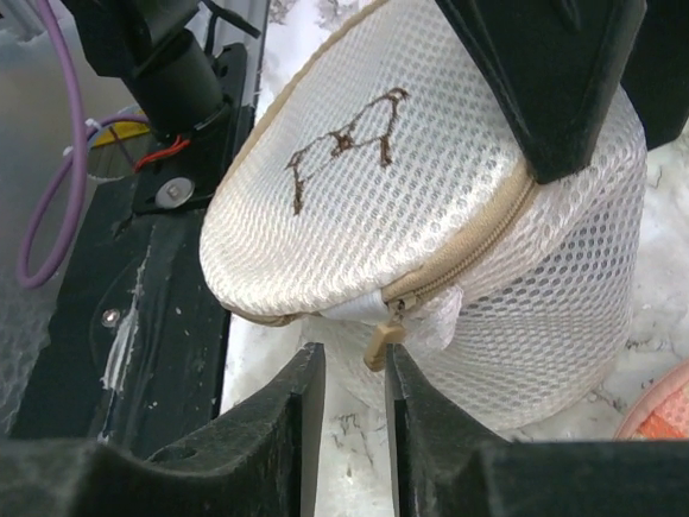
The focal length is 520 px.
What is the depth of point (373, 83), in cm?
19.0
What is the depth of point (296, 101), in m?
0.224
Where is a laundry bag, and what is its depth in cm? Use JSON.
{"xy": [387, 232], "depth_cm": 15.0}
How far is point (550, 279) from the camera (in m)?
0.164
